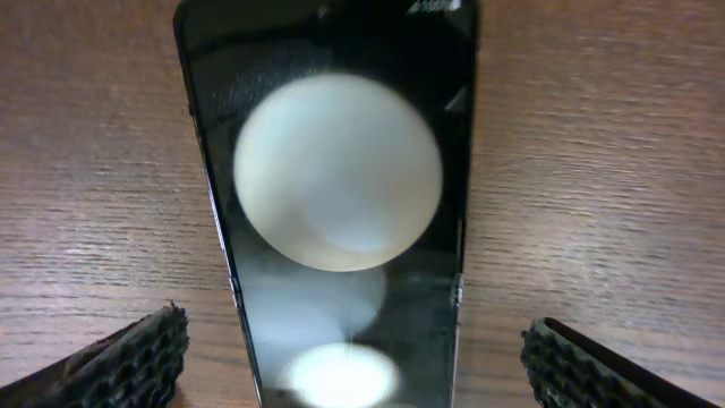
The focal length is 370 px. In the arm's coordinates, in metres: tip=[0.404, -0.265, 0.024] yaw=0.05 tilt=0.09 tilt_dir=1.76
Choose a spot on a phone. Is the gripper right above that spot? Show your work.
Phone: at (351, 330)
Spot straight below the gripper: (361, 286)
Error right in the image ≈ -0.003 m
Error up in the image ≈ -0.018 m
Image right, in the arm's axes = (cos(yaw), sin(yaw)) = (cos(0.05), sin(0.05)) = (0.999, 0.050)
Image up, in the arm's axes = (-sin(yaw), cos(yaw)) = (-0.050, 0.999)
Move = error right * image right + error up * image up = -0.003 * (0.999, 0.050) + (-0.018) * (-0.050, 0.999) = (-0.002, -0.018) m
New position = tip + move = (0.404, -0.265) + (-0.002, -0.018) = (0.402, -0.283) m
Length of the move = sqrt((-0.002)^2 + (-0.018)^2) = 0.018 m
Lined up (within 0.02 m)? 0.018 < 0.02, so yes
